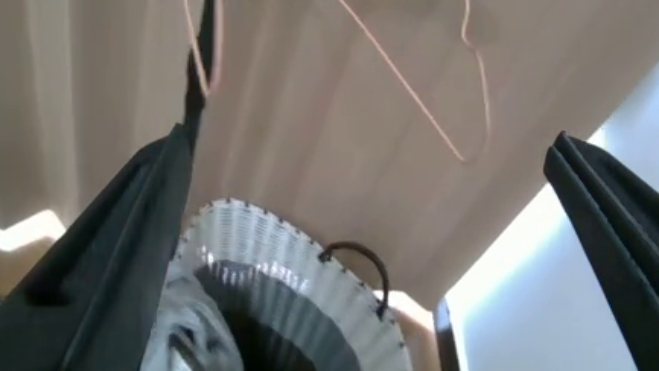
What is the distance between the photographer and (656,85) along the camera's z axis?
775 mm

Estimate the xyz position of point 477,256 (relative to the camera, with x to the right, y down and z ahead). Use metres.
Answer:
(0.352, 0.168, 1.165)

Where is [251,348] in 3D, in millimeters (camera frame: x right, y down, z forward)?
(-160, 341, 1036)

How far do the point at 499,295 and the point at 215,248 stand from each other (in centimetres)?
61.5

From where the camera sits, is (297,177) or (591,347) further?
(297,177)

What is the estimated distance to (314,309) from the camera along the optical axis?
90.2 cm

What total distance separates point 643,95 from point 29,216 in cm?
126.9

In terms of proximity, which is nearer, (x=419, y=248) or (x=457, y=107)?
(x=457, y=107)

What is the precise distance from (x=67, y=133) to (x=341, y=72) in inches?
22.35

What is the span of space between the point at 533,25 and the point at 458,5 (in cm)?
14.7

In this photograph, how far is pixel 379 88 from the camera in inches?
37.86

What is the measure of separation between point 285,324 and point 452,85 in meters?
0.575

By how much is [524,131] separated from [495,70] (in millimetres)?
163

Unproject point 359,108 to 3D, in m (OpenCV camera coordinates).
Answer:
(0.063, -0.156, 0.995)

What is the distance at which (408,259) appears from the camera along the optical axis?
1.370m

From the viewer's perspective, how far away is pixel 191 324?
0.631 meters

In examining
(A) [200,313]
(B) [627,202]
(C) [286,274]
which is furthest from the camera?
(C) [286,274]

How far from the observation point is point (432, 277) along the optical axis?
131.2 centimetres

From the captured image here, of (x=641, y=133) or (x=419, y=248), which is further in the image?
(x=419, y=248)

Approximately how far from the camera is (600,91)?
35.27 inches

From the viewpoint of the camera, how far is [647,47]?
2.579 feet

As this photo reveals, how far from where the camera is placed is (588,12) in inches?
33.27

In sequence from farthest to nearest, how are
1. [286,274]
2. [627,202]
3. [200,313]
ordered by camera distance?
[286,274] → [200,313] → [627,202]
